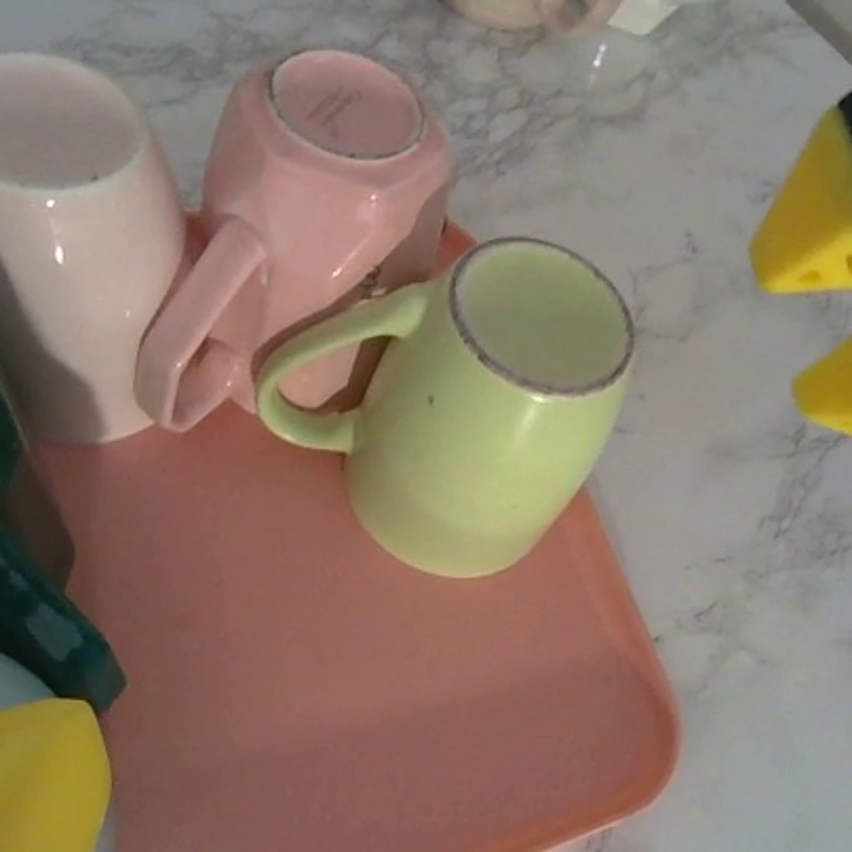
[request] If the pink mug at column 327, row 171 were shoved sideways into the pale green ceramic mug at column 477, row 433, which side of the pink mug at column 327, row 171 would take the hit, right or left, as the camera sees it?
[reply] Right
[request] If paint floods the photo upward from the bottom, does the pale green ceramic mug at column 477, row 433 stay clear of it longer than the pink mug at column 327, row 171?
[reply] No
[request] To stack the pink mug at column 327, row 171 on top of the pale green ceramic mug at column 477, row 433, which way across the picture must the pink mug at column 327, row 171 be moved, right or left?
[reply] Right
